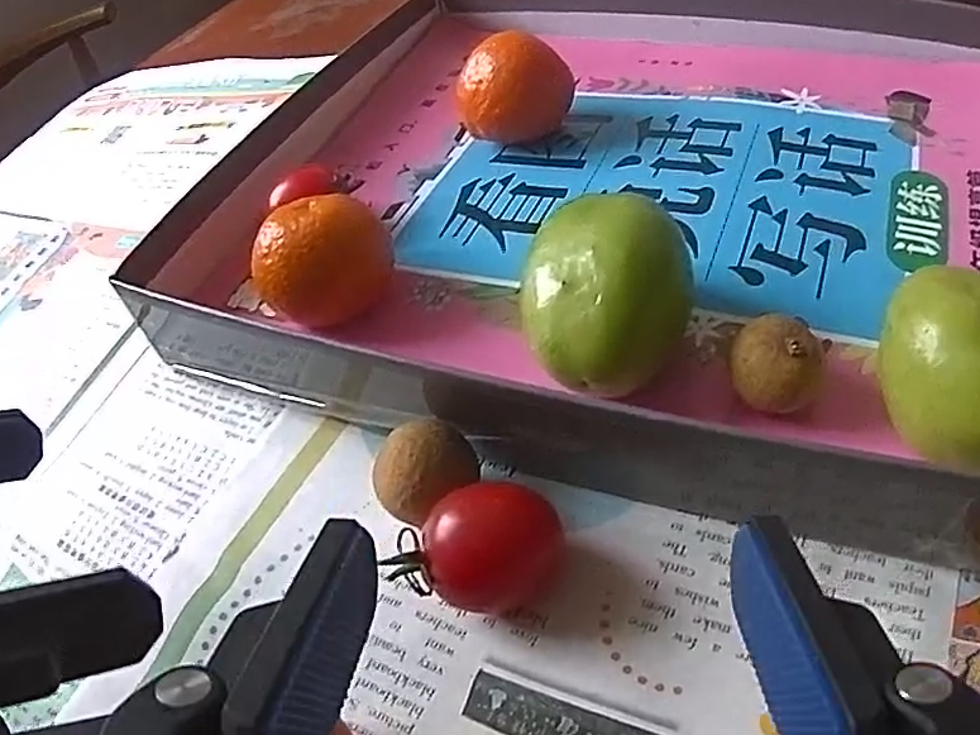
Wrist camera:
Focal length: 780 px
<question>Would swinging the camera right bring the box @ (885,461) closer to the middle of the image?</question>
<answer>Yes.</answer>
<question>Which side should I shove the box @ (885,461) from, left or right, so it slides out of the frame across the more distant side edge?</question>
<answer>Right.</answer>
